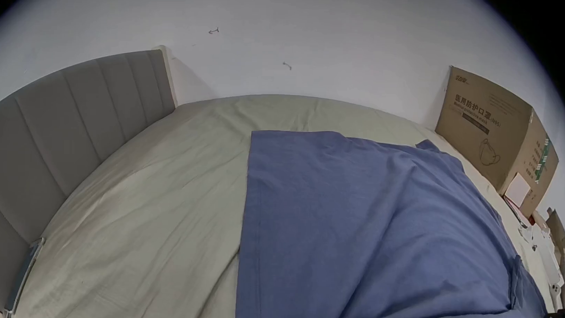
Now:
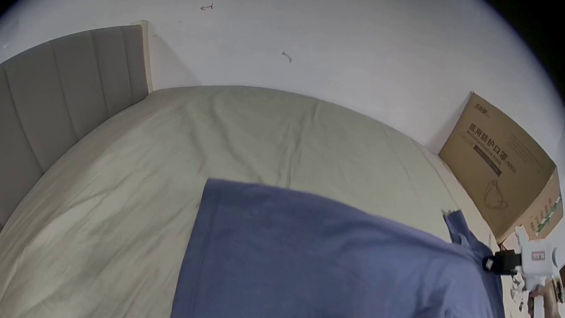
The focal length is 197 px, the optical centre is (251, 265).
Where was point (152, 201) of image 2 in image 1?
[213, 155]
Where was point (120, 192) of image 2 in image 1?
[187, 155]
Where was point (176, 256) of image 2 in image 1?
[237, 174]
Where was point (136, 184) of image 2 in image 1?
[198, 150]
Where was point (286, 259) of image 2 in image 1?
[306, 172]
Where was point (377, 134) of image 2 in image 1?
[371, 117]
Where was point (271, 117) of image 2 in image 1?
[283, 112]
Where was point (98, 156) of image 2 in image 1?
[156, 143]
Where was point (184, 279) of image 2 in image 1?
[245, 182]
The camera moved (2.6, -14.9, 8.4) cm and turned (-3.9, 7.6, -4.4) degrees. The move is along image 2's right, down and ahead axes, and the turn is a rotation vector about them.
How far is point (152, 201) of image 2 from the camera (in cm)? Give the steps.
Same point in image 1: (213, 155)
Lens distortion: too large to triangulate
Depth ≈ 21.0 cm
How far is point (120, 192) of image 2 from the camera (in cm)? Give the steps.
Same point in image 1: (187, 155)
Lens distortion: too large to triangulate
Depth ≈ 21.5 cm
